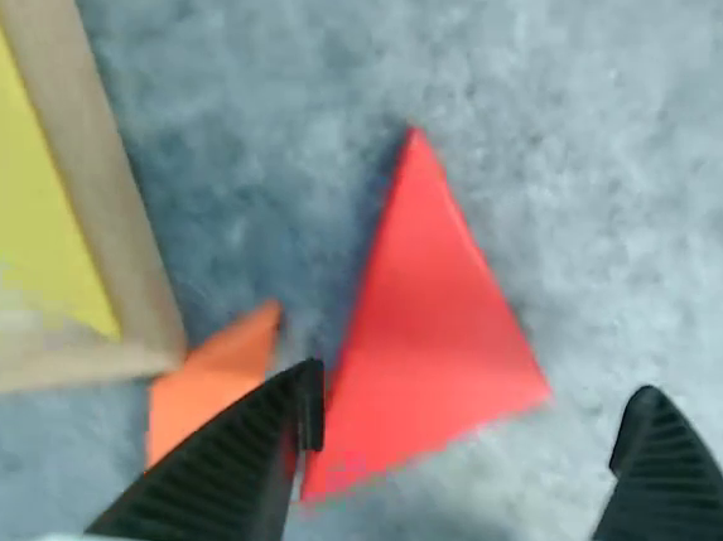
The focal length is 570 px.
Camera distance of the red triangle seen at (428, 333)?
That's 12.0 cm.
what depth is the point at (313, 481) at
Depth: 13.0 cm.
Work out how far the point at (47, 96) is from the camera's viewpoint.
I'd estimate 9.9 cm.
